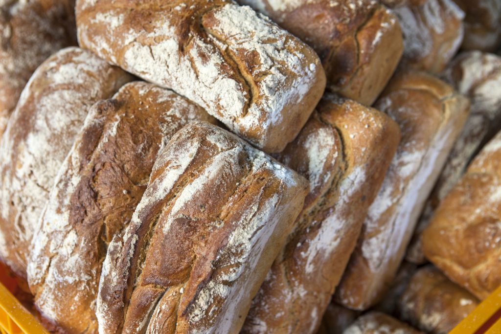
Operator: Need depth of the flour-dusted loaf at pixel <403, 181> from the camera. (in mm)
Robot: Roughly 526 mm.
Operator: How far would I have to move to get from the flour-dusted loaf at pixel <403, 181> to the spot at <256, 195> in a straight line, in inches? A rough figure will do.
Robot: My estimate is 7 in.
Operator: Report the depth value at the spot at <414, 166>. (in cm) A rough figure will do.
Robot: About 52 cm.
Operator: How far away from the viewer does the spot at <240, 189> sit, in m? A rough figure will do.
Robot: It's 0.42 m away.
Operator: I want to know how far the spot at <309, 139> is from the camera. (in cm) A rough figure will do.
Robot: Maybe 49 cm.
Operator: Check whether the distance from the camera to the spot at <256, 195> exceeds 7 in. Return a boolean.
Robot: true
